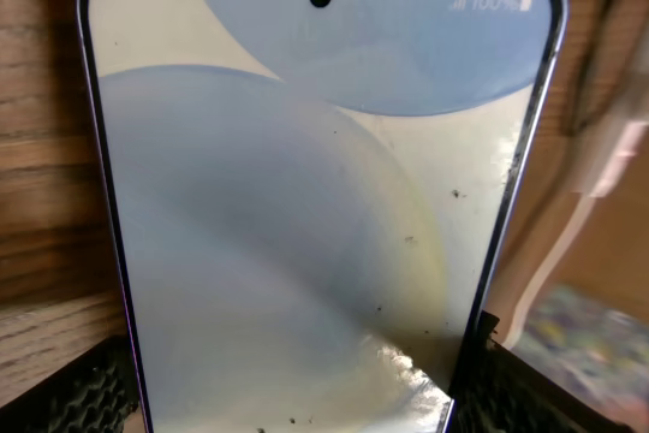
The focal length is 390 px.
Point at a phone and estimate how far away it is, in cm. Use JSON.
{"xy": [315, 124], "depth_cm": 6.7}
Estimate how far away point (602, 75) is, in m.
0.351
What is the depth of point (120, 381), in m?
0.086
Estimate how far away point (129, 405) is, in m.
0.090
